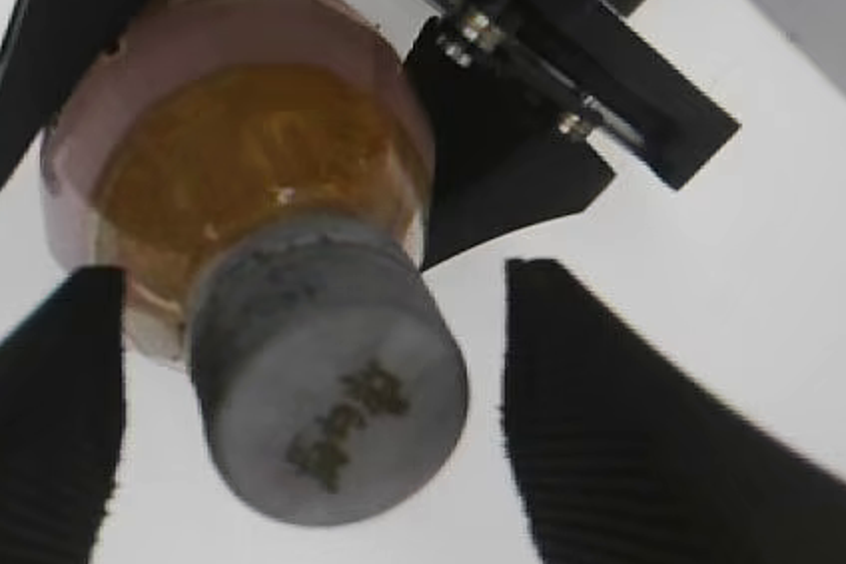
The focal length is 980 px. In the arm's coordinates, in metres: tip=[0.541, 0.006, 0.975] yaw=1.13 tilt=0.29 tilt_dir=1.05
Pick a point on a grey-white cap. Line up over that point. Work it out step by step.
Grey-white cap: at (328, 367)
Spot straight below the gripper: (323, 343)
Error right in the image ≈ -0.006 m
Error up in the image ≈ 0.013 m, after correcting for the viewing angle (in raw pixels, the point is below the landing spot)
Image right, in the arm's axes = (cos(yaw), sin(yaw)) = (cos(1.13), sin(1.13)) = (0.427, 0.904)
Image up, in the arm's axes = (-sin(yaw), cos(yaw)) = (-0.904, 0.427)
Move = error right · image right + error up · image up = -0.006 · (0.427, 0.904) + 0.013 · (-0.904, 0.427) = (-0.014, 0.000) m
Goal = tip + move = (0.541, 0.006) + (-0.014, 0.000) = (0.527, 0.006) m
Length of the move = √((-0.014)² + 0.000²) = 0.014 m
Lined up already (within 0.02 m)? 0.014 < 0.02, so yes
